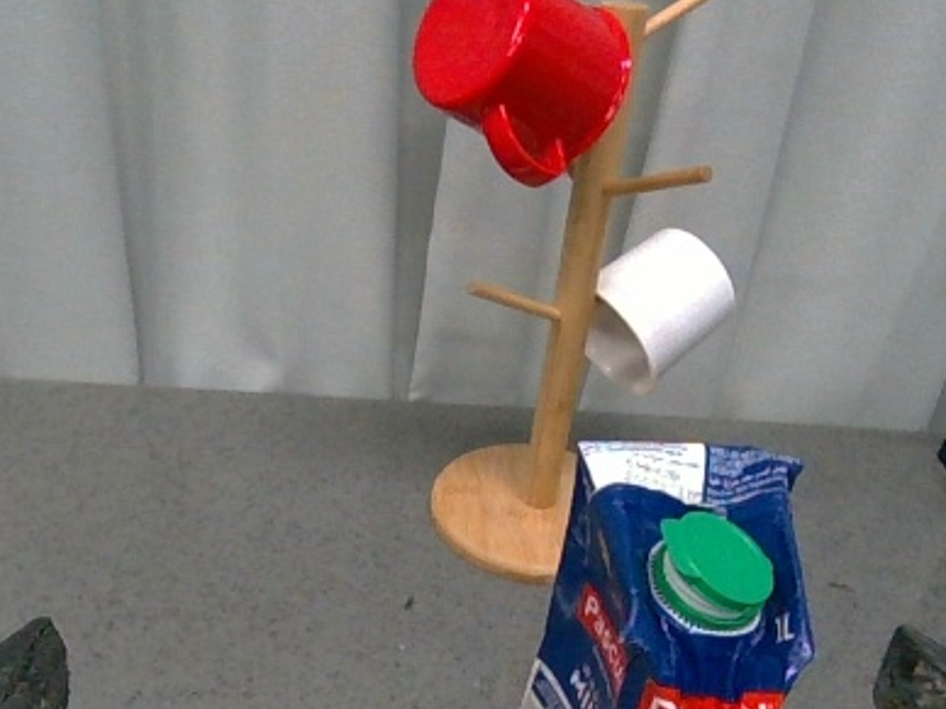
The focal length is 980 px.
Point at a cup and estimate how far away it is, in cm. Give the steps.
Pixel: (525, 62)
Edges: (466, 120), (575, 0)
Size in the image = √((575 − 466)² + (120 − 0)²) = 162 px
Real size ≈ 6.6 cm
Depth = focal length × real size ÷ size in the image = 980 × 6.6 ÷ 162 = 39.9 cm
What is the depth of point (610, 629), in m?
0.268
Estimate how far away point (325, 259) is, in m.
0.651
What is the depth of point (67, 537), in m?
0.556
